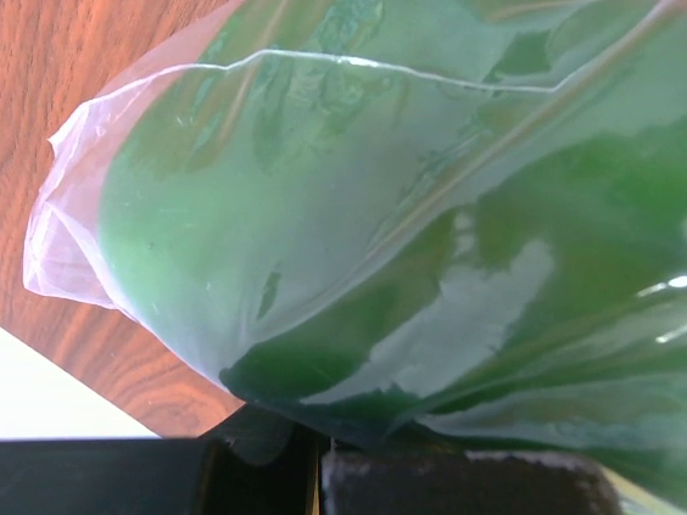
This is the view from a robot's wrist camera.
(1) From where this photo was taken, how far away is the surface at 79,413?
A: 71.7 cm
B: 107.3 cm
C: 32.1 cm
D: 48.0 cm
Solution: C: 32.1 cm
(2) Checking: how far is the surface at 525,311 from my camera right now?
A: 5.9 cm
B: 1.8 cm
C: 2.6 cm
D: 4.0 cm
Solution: A: 5.9 cm
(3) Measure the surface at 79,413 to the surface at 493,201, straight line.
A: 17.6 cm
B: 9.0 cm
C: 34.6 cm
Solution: C: 34.6 cm
